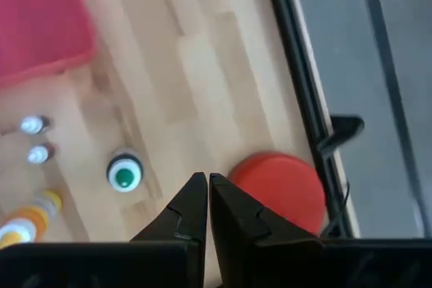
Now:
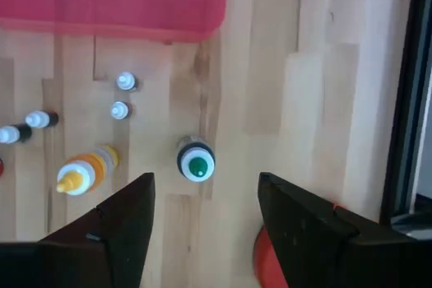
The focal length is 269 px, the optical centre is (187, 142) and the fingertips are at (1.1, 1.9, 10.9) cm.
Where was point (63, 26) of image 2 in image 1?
out of view
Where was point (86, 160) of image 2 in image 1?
[19, 215]
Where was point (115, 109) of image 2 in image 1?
[32, 155]
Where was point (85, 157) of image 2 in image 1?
[17, 214]
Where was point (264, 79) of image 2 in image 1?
[164, 70]
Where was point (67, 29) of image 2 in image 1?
out of view
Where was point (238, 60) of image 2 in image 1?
[132, 62]
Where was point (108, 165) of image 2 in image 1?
[49, 210]
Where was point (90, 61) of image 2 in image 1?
out of view
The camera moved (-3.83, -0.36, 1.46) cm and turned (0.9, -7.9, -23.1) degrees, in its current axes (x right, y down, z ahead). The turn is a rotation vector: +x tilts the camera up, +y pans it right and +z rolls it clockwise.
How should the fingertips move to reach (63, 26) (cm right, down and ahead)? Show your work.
Match in image 1: out of view, so can't triangulate
Estimated depth ≈ 28.5 cm
Right of the camera ≈ -13.3 cm
Down from the camera ≈ -12.4 cm
Offset = (right, down, depth) - fingertips = (-13.3, -12.4, 28.5) - (1.1, 1.9, 10.9) = (-14.4, -14.3, 17.6) cm
Would the fingertips close on that exact spot? no
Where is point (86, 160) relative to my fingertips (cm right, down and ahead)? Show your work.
Match in image 1: (19, 215)
Lens distortion: small
Without the rotation = (19, 215) rotated by (-0.9, 7.9, 23.1) degrees = (51, 154)
Disparity in x = 51 - 86 = -35 px
Pixels from centre = 51 - 187 = -136 px
Depth = (focal length · move right - pixels from centre · move ahead) / disparity = (269 · (-3.83) - (-136) · 1.46) / (-35) = (-1030.27 - (-198.56)) / (-35) = -831.71 / (-35) = 23.8 cm
Right of the camera = (x - centre x) · depth / focal length = (86 - 187) · 23.8 / 269 = -8.9 cm
Down from the camera = (y - centre y) · depth / focal length = (160 - 142) · 23.8 / 269 = 1.6 cm
Offset = (right, down, depth) - fingertips = (-8.9, 1.6, 23.8) - (1.1, 1.9, 10.9) = (-10.0, -0.3, 12.9) cm
Would the fingertips close on that exact spot? no
